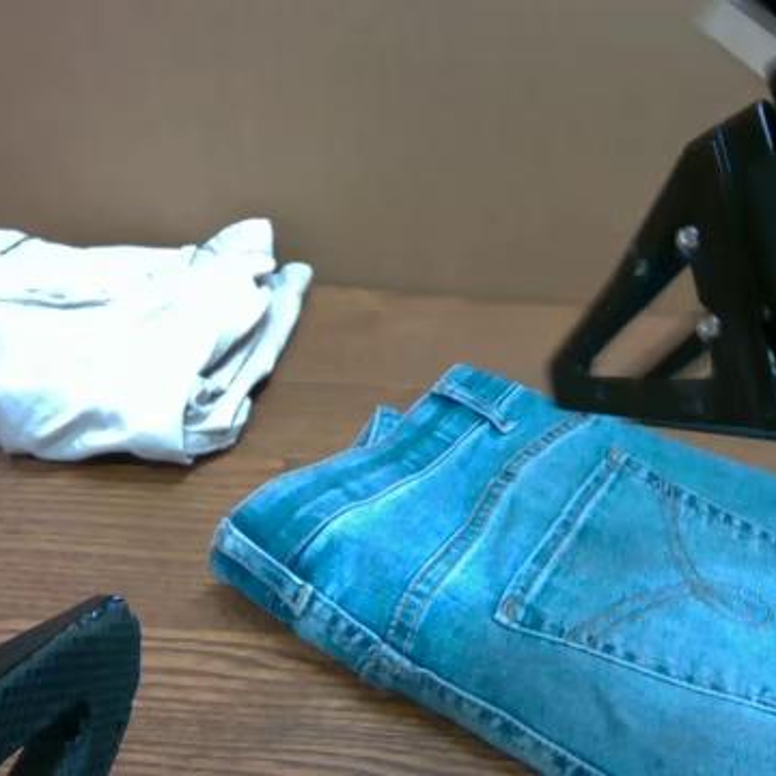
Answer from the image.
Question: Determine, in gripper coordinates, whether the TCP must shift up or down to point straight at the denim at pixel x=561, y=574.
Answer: down

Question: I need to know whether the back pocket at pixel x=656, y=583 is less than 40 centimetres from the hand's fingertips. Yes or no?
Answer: yes

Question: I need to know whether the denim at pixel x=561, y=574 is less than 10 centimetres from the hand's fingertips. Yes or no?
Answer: no

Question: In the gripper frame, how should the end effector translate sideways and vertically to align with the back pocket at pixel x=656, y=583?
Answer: right 8.1 centimetres, down 13.9 centimetres

